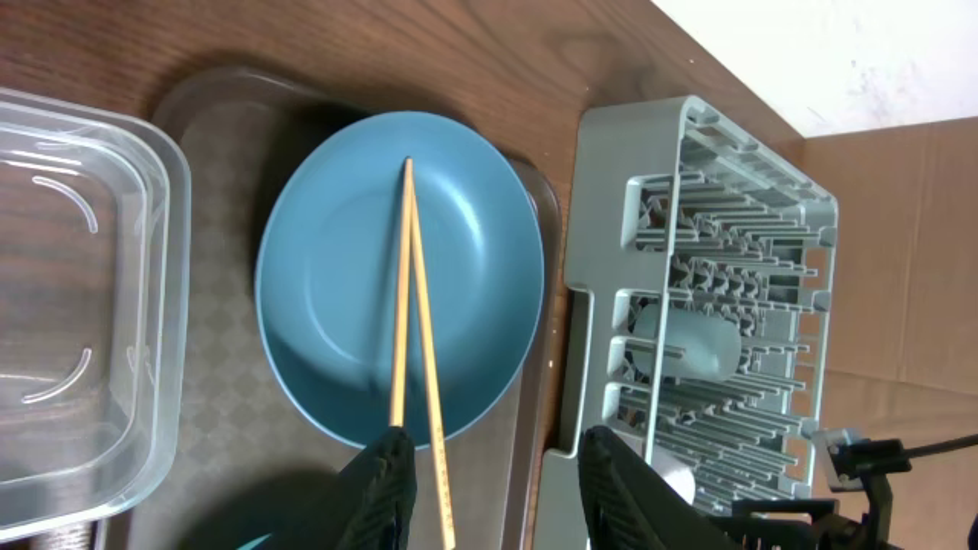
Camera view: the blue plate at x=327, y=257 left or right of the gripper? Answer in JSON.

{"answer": "left"}

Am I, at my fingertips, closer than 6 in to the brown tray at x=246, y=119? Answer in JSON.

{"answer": false}

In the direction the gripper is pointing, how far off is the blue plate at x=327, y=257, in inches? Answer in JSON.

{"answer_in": 8.1}

